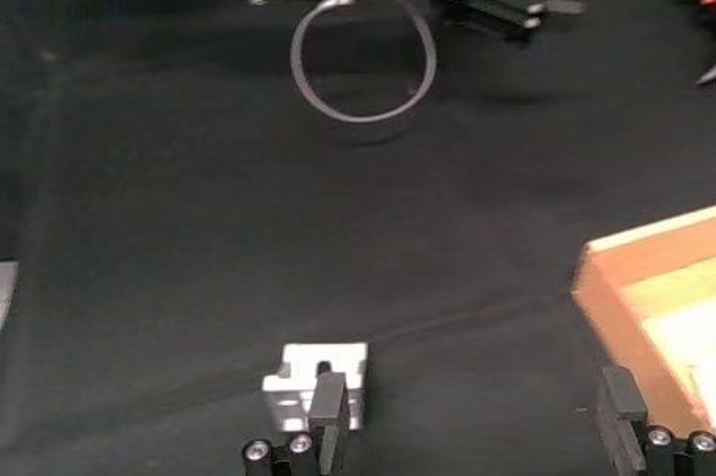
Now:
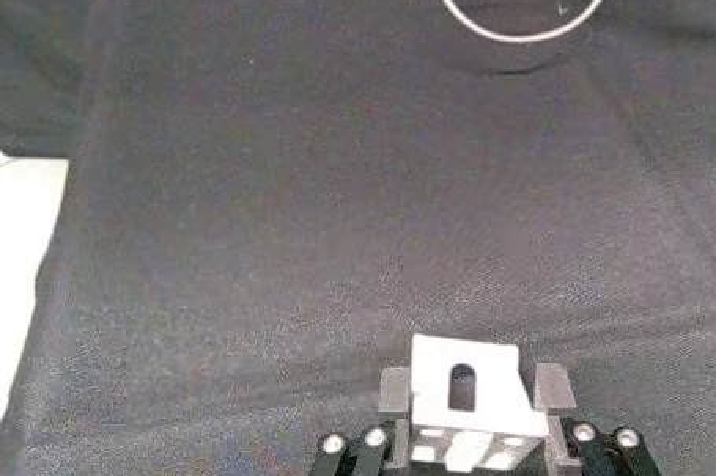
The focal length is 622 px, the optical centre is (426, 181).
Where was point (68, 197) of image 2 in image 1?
[21, 275]
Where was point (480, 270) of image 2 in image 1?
[346, 293]
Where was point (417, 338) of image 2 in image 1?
[290, 346]
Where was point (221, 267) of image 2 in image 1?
[147, 312]
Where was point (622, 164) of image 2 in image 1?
[456, 204]
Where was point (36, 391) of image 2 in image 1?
[6, 417]
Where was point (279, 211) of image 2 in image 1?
[191, 265]
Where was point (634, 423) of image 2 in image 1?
[458, 386]
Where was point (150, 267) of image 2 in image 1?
[91, 318]
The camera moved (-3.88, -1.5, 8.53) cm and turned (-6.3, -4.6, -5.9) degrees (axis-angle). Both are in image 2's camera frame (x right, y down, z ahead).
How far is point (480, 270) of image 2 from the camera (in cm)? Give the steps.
In image 1: (346, 293)
Lens distortion: small
Without the rotation = (346, 293) rotated by (6.3, 4.6, 5.9) degrees = (390, 217)
Shift in x = 390 - 480 = -90 px
Pixels from centre = 390 - 426 = -36 px
Depth = (focal length · move right - pixels from centre · move ahead) / shift = (622 · (-3.88) - (-36) · 8.53) / (-90) = (-2413.36 - (-307.08)) / (-90) = -2106.28 / (-90) = 23.4 cm
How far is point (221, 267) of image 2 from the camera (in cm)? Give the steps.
In image 1: (147, 312)
Lens distortion: small
Without the rotation = (147, 312) rotated by (6.3, 4.6, 5.9) degrees = (201, 214)
Shift in y = 214 - 267 = -53 px
Pixels from centre = 214 - 181 = 33 px
Depth = (focal length · move down - pixels from centre · move ahead) / shift = (622 · (-1.5) - 33 · 8.53) / (-53) = (-933 - 281.49) / (-53) = -1214.49 / (-53) = 22.9 cm
